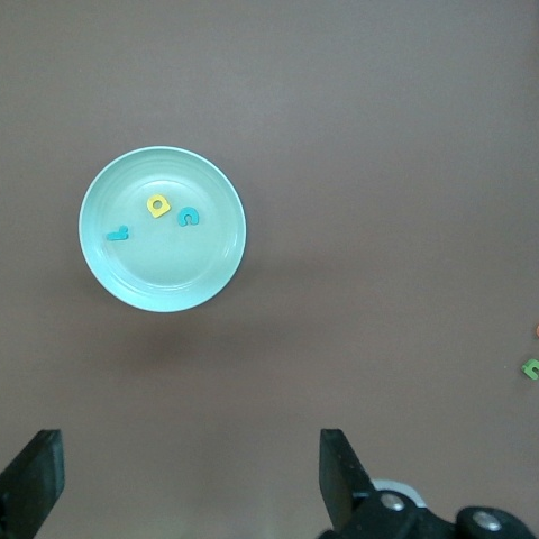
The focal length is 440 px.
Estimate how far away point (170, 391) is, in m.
0.59
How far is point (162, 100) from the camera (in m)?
0.51
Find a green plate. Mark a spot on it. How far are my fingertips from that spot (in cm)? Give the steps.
Where the fingertips would meet: pixel (192, 438), depth ≈ 16.4 cm
Green plate: pixel (161, 275), depth ≈ 55.0 cm
Ahead = object depth − fingertip depth = 55.0 − 16.4 = 38.6 cm
Right of the fingertips ≈ -6.4 cm
Down from the fingertips ≈ -6.1 cm
Total distance = √(ahead² + right² + down²) = √(38.6² + (-6.4)² + (-6.1)²) = 39.6 cm
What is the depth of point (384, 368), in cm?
58.7
